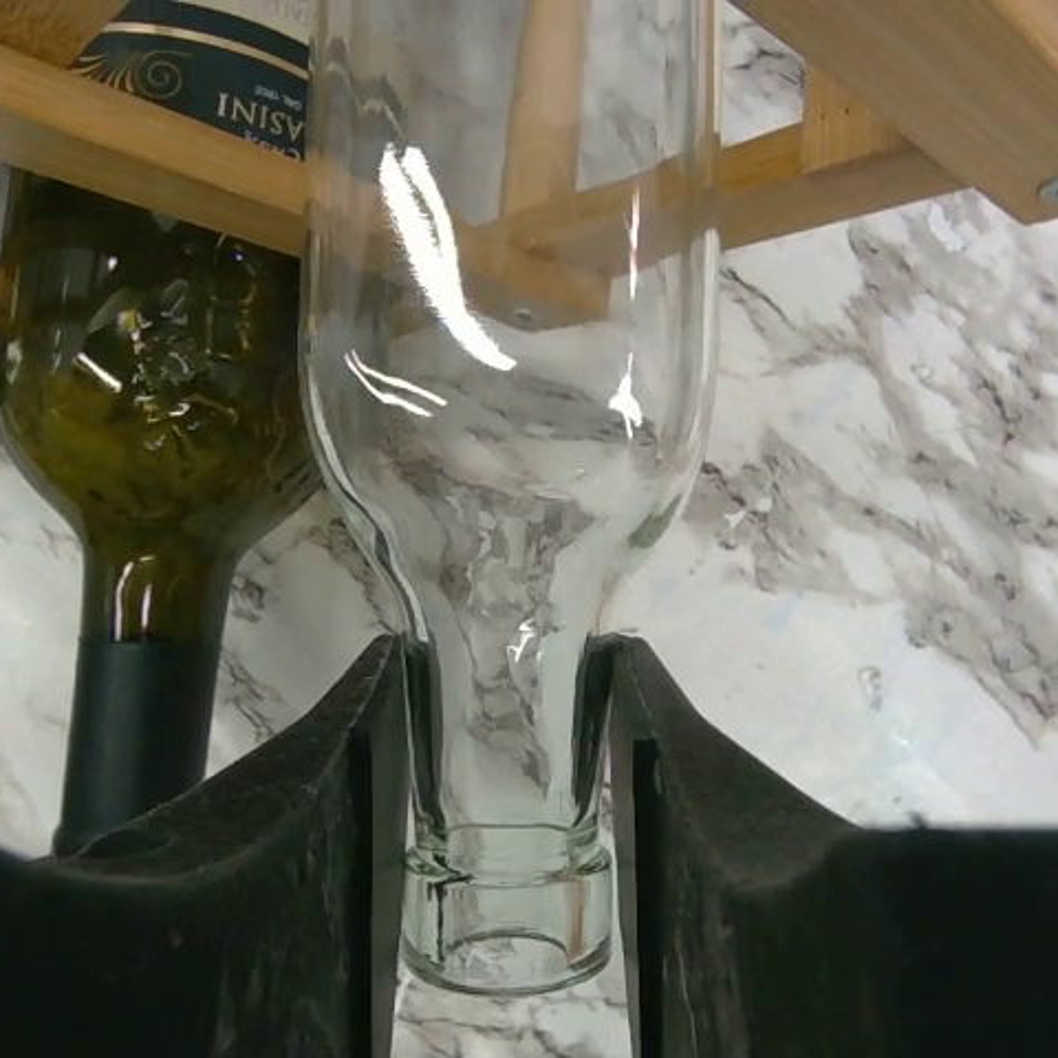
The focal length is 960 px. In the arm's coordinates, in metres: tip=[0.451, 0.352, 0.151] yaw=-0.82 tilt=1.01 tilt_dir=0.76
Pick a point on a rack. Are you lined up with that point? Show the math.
Rack: pixel (999, 98)
Spot straight below the gripper: (520, 656)
Gap right in the image ≈ 0.057 m
Gap up in the image ≈ 0.060 m
Image right, in the arm's axes = (cos(yaw), sin(yaw)) = (cos(-0.82), sin(-0.82)) = (0.682, -0.731)
Image up, in the arm's axes = (-sin(yaw), cos(yaw)) = (0.731, 0.682)
Move = gap right × image right + gap up × image up = 0.057 × (0.682, -0.731) + 0.060 × (0.731, 0.682) = (0.083, -0.001) m
New position = tip + move = (0.451, 0.352) + (0.083, -0.001) = (0.534, 0.351) m
Distance to move = √(0.083² + (-0.001)²) = 0.083 m
Lined up (within 0.02 m)? 0.083 ≥ 0.02, so no
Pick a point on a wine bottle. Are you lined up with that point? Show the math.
Wine bottle: pixel (142, 318)
Spot straight below the gripper: (520, 656)
Gap right in the image ≈ -0.074 m
Gap up in the image ≈ 0.065 m
Image right, in the arm's axes = (cos(yaw), sin(yaw)) = (cos(-0.82), sin(-0.82)) = (0.682, -0.731)
Image up, in the arm's axes = (-sin(yaw), cos(yaw)) = (0.731, 0.682)
Move = gap right × image right + gap up × image up = -0.074 × (0.682, -0.731) + 0.065 × (0.731, 0.682) = (-0.003, 0.098) m
New position = tip + move = (0.451, 0.352) + (-0.003, 0.098) = (0.448, 0.450) m
Distance to move = √((-0.003)² + 0.098²) = 0.098 m
Lined up (within 0.02 m)? 0.098 ≥ 0.02, so no
